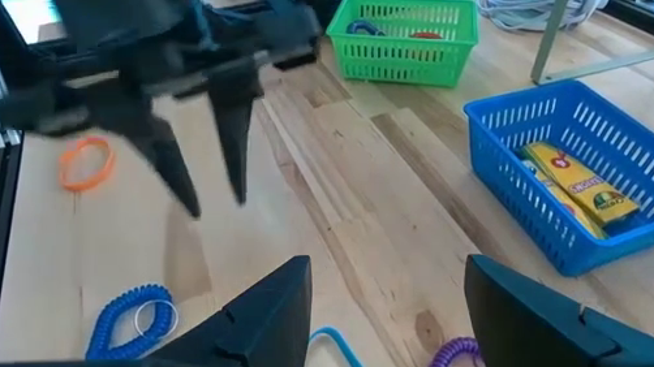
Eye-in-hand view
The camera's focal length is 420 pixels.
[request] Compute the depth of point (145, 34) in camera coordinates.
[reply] It's about 200 mm away.
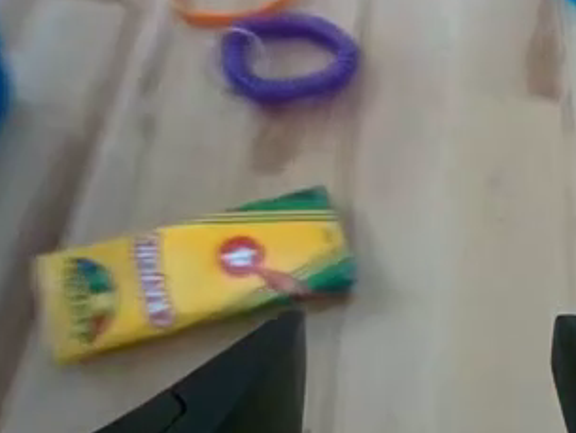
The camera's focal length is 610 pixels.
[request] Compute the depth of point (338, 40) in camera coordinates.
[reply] It's about 251 mm away.
